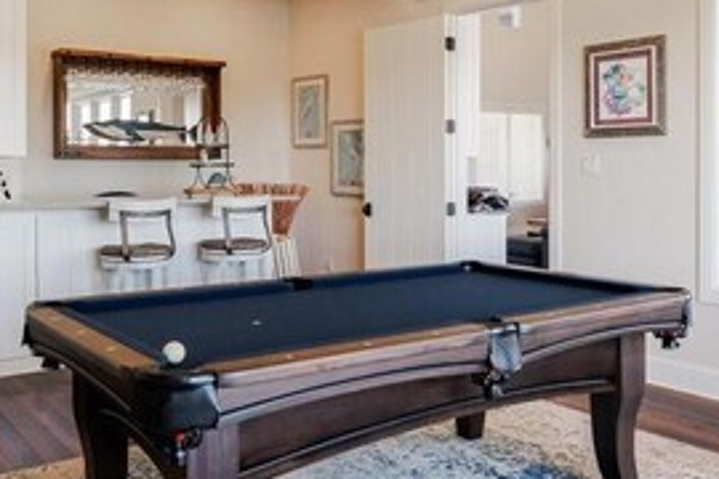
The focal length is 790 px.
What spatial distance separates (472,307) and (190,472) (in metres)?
1.25

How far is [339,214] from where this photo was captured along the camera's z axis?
23.8 feet

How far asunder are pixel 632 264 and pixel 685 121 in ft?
2.93

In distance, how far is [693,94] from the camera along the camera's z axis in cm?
440

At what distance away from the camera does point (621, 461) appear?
3134 millimetres

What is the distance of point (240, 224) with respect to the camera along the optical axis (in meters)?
5.64

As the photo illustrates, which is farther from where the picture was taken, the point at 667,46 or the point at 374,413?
the point at 667,46

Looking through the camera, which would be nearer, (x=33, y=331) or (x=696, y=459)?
(x=33, y=331)

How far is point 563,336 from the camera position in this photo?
263cm

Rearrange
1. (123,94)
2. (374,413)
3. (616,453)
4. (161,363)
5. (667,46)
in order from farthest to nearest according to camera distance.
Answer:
(123,94)
(667,46)
(616,453)
(374,413)
(161,363)

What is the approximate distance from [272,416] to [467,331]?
0.61m

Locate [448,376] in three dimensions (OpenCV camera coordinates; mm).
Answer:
(264, 406, 2456)

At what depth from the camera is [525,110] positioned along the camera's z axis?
28.1ft

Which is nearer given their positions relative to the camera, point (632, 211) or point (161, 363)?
point (161, 363)

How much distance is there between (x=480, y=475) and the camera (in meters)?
3.40

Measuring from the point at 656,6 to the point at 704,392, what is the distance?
86.0 inches

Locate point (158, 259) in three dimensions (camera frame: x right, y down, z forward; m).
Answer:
(-1.30, 0.12, 5.04)

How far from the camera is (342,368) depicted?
210cm

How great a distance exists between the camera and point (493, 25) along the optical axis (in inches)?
330

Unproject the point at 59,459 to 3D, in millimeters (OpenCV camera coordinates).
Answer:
(-1350, 973, 3554)

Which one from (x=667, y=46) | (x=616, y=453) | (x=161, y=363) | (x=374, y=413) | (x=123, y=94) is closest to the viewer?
(x=161, y=363)

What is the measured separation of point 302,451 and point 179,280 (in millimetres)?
3483

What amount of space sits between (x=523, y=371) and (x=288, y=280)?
974 millimetres
